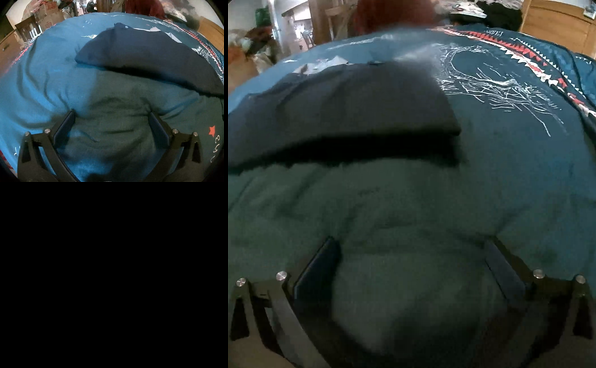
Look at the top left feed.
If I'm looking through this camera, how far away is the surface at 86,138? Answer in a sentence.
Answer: The range from the camera to the surface at 86,138 is 7.8 cm.
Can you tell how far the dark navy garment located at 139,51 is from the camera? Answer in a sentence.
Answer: From where the picture was taken, the dark navy garment located at 139,51 is about 12.5 cm away.
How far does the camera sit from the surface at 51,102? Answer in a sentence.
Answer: The camera sees the surface at 51,102 at a depth of 9.8 cm.
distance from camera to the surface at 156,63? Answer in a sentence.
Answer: The distance from the camera to the surface at 156,63 is 11.1 cm.
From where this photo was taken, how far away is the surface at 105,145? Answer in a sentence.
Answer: Looking through the camera, the surface at 105,145 is about 7.3 cm away.
